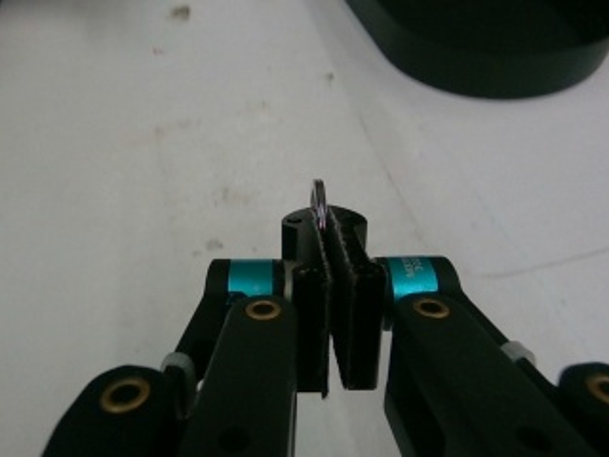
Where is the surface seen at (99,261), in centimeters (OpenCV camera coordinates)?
(-10.4, 1.7, 20.4)

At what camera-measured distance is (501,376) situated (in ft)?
0.183

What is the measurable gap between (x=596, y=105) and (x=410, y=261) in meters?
0.230

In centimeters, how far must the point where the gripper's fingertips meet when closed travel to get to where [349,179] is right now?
12.1

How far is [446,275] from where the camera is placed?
0.291ft

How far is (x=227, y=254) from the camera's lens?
203 mm

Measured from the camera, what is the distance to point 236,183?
0.229 meters

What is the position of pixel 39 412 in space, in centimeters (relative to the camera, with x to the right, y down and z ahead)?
(-11.0, 7.6, 16.3)

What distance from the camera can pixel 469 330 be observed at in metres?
0.066

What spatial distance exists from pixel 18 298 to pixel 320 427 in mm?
157

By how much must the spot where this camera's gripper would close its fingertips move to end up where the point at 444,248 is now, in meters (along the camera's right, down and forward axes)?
(0.064, 0.003, 0.087)

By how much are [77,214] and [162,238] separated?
56 millimetres

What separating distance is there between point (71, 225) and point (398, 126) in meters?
0.195

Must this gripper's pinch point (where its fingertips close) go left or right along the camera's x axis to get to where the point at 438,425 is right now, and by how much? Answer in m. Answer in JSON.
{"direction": "right", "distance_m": 0.018}

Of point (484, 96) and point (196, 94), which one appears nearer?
point (484, 96)

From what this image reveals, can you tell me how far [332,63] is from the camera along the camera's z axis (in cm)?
28.7

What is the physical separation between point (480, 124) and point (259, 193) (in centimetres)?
13.4

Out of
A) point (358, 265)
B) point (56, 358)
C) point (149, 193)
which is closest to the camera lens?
point (358, 265)

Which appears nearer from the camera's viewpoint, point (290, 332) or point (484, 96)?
point (290, 332)

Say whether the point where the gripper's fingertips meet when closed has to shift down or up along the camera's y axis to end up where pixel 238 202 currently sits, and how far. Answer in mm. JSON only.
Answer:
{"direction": "up", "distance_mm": 20}

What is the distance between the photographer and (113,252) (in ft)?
0.679

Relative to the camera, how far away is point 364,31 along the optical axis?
0.308 m

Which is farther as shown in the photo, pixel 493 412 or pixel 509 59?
pixel 509 59

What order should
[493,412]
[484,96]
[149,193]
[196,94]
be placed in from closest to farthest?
[493,412], [149,193], [484,96], [196,94]

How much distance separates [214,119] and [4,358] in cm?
17.2

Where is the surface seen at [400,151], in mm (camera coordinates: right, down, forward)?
(54, -43, 237)

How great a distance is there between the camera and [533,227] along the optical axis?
20.4 centimetres
